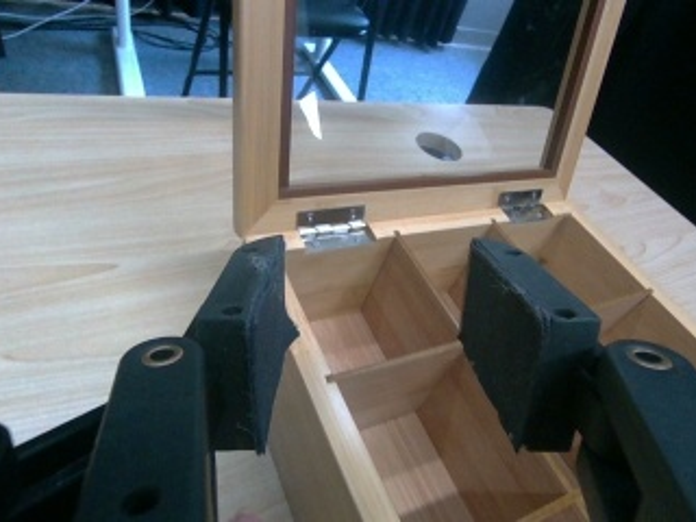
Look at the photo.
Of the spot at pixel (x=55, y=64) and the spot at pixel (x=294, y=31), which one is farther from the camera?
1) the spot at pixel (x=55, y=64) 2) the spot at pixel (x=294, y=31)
1
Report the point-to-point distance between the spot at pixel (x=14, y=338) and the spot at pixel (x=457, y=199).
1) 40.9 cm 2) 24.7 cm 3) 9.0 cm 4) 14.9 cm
2
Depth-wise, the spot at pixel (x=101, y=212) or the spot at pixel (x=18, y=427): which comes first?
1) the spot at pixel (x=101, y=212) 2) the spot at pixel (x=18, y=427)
2
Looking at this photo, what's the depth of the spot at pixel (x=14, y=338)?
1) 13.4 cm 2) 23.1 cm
2
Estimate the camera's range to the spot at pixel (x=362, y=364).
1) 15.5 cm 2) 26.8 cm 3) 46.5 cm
2
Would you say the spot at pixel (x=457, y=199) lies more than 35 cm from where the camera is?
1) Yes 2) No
2
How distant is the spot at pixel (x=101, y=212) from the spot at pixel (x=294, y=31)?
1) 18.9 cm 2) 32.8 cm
1
